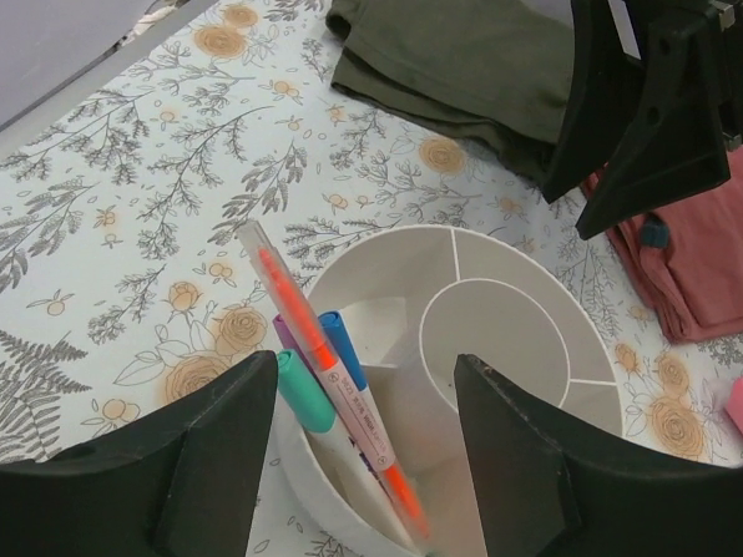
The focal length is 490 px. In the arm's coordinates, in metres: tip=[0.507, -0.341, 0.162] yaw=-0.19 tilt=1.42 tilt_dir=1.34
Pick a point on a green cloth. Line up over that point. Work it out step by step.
Green cloth: at (476, 69)
Where the gripper would land: (348, 390)
Offset right in the image ≈ 0.117 m
Offset up in the image ≈ 0.319 m
Image right, in the arm's axes = (cos(yaw), sin(yaw)) = (cos(-0.19), sin(-0.19)) = (0.982, -0.189)
Image up, in the arm's axes = (-sin(yaw), cos(yaw)) = (0.189, 0.982)
Move = offset right · image right + offset up · image up = 0.117 · (0.982, -0.189) + 0.319 · (0.189, 0.982) = (0.175, 0.291) m
New position = tip + move = (0.507, -0.341) + (0.175, 0.291) = (0.682, -0.050) m
Distance to move = √(0.175² + 0.291²) = 0.340 m
Lined up already (within 0.02 m)? 0.340 ≥ 0.02, so no
